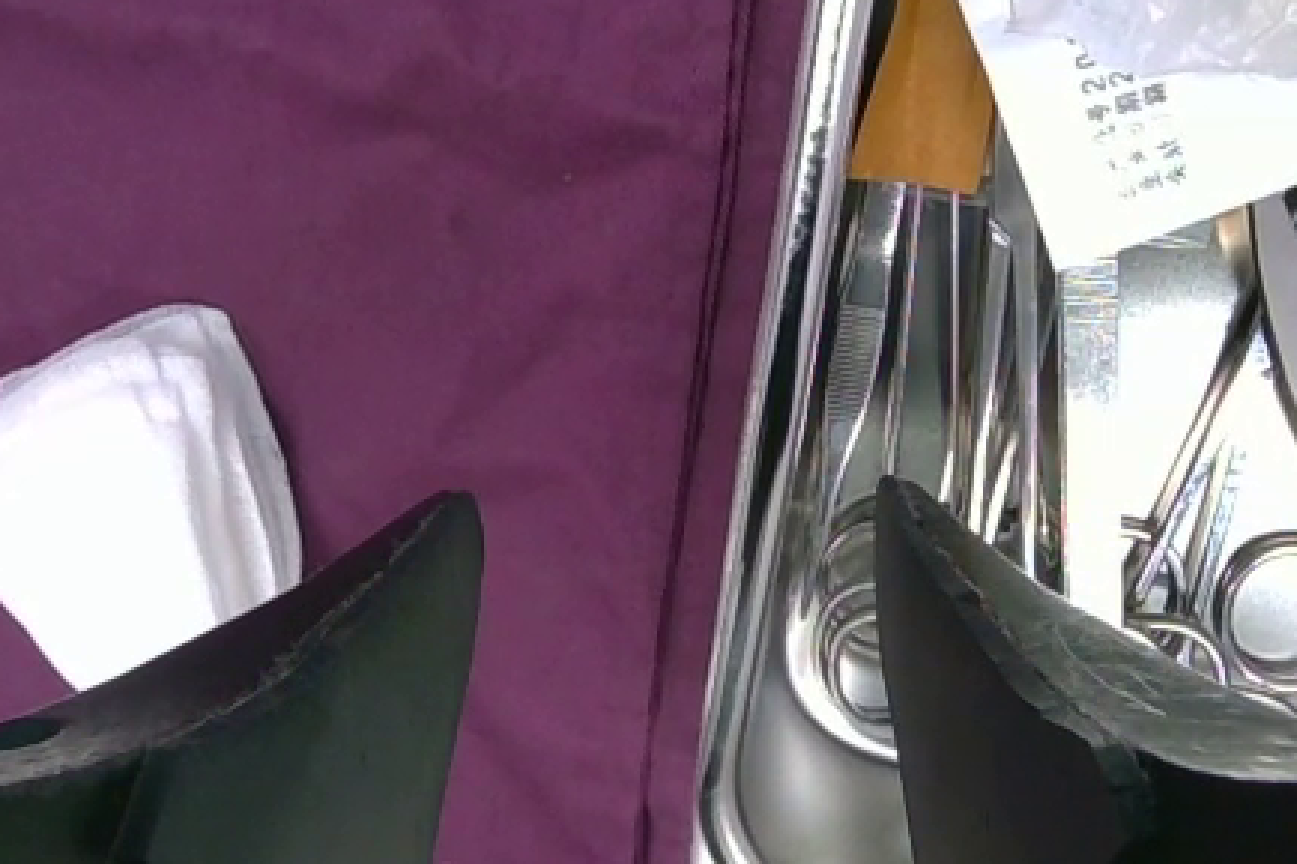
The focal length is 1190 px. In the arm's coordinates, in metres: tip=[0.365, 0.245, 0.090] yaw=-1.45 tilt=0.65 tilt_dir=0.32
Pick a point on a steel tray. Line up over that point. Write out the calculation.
Steel tray: pixel (784, 820)
Where the gripper would land: (740, 389)
Gap right in the picture ~ 0.010 m
Gap up in the picture ~ -0.069 m
Picture right, in the arm's axes = (cos(yaw), sin(yaw)) = (cos(-1.45), sin(-1.45)) = (0.121, -0.993)
Picture up, in the arm's axes = (-sin(yaw), cos(yaw)) = (0.993, 0.121)
Move = gap right * picture right + gap up * picture up = 0.010 * (0.121, -0.993) + (-0.069) * (0.993, 0.121) = (-0.067, -0.018) m
Target = tip + move = (0.365, 0.245) + (-0.067, -0.018) = (0.298, 0.227) m
Length of the move = sqrt((-0.067)**2 + (-0.018)**2) = 0.069 m
Lined up before moving (within 0.02 m)? 0.069 >= 0.02, so no
